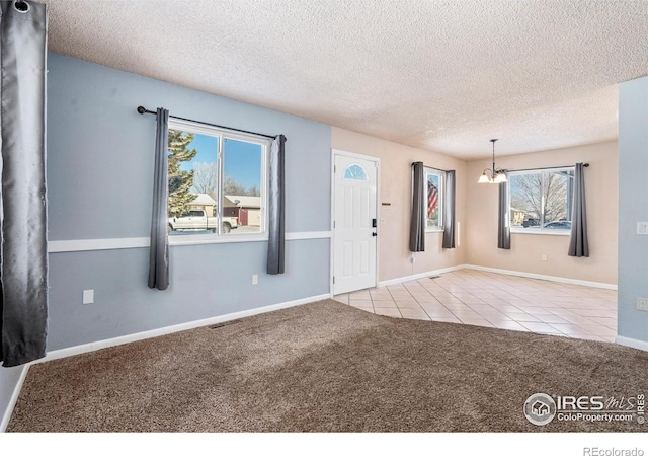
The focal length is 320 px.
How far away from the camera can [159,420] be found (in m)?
1.76

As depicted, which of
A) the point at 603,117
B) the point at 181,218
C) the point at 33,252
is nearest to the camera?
the point at 33,252

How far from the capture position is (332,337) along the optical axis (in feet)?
9.91

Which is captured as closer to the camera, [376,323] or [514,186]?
[376,323]

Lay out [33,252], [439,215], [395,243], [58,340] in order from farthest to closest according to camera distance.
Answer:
[439,215], [395,243], [58,340], [33,252]

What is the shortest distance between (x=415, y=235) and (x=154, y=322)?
4.27 m

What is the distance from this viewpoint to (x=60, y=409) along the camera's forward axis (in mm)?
1857

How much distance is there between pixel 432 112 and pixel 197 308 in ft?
11.6

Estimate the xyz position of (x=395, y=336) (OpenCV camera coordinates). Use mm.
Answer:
(685, 1045, 3033)

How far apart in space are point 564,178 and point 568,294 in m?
2.25

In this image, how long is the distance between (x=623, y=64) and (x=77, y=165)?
15.1 feet

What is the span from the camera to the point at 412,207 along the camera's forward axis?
5.72m

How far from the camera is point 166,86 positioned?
3074mm

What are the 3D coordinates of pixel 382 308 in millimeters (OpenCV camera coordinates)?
(750, 1037, 4070)

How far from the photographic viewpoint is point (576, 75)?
2.83 m

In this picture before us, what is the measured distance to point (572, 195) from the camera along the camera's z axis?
558 centimetres

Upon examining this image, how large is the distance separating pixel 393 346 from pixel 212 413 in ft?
5.28

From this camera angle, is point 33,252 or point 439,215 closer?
point 33,252

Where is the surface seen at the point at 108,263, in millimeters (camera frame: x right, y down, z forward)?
(-1894, 316, 2781)

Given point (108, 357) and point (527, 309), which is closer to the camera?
point (108, 357)

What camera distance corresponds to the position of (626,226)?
2900mm

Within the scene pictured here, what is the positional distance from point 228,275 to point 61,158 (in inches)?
70.8

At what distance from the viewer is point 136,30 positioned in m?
2.24
